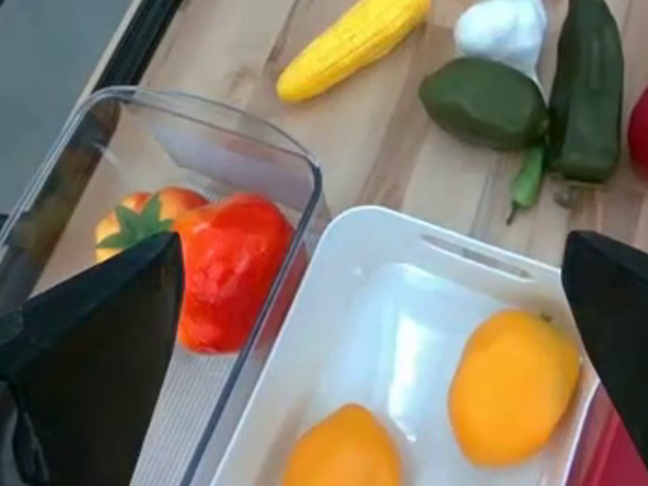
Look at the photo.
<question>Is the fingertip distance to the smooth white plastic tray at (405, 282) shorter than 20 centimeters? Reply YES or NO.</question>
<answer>NO</answer>
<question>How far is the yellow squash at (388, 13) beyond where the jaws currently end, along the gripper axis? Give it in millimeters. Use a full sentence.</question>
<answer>Along where the gripper points, the separation between its tips and the yellow squash at (388, 13) is 304 millimeters.</answer>
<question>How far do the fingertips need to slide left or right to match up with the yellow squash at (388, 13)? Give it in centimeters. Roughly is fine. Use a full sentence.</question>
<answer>The horizontal offset in the image from the tool tip to the yellow squash at (388, 13) is 3 centimeters right.</answer>
